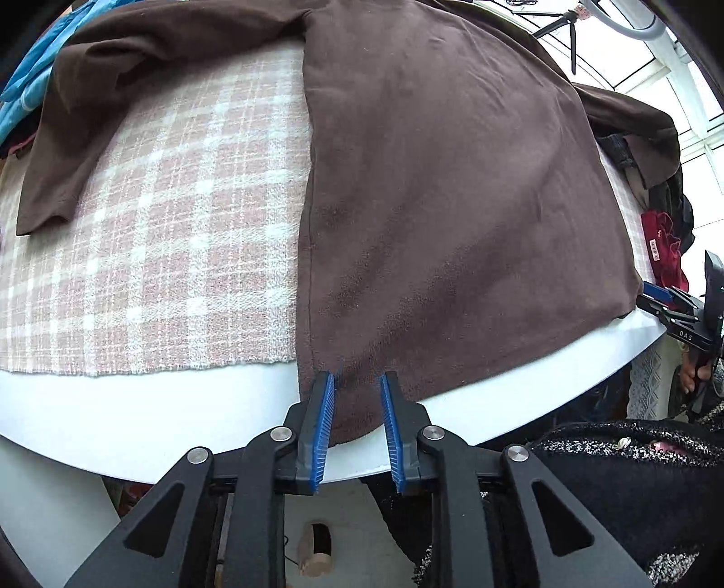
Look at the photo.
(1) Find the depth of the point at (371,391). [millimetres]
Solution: 158 mm
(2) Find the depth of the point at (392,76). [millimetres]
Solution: 188 mm
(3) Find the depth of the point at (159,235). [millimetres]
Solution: 159 mm
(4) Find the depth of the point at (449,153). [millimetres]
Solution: 186 mm
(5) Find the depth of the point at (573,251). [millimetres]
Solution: 212 mm
